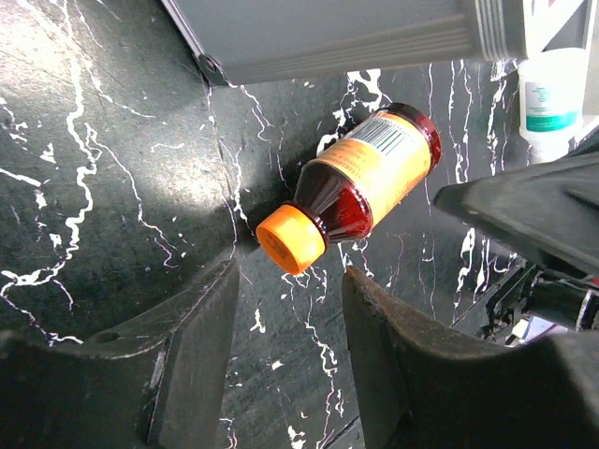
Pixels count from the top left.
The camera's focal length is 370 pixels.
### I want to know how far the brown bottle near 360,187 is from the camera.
Close to 157mm.

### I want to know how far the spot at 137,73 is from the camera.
Close to 131mm.

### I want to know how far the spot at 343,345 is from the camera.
Close to 247mm.

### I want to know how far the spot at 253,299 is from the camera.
Close to 189mm.

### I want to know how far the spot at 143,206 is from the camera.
Close to 144mm.

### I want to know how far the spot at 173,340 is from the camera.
Close to 75mm.

